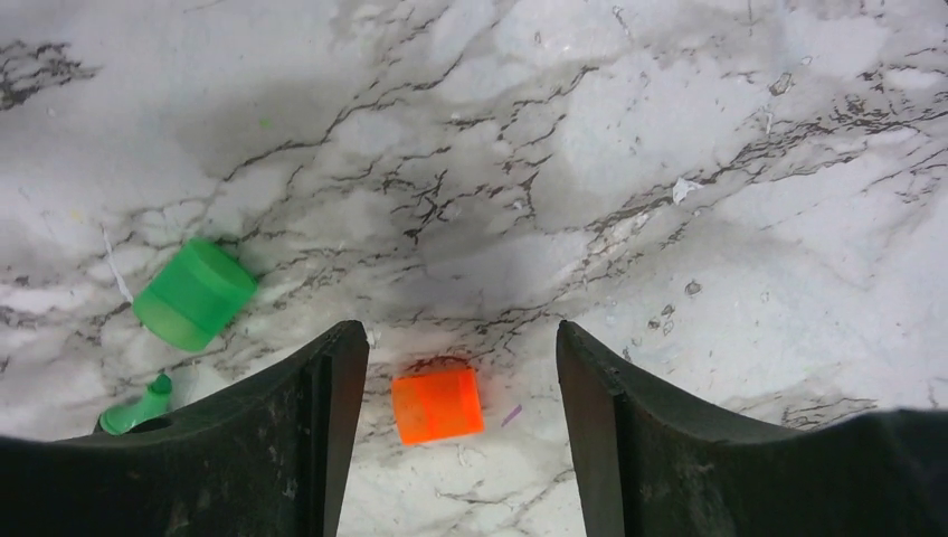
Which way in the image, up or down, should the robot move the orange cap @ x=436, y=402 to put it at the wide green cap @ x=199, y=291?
up
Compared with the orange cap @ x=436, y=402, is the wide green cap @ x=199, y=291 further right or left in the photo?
left
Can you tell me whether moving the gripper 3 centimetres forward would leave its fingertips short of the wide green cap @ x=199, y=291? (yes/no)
no
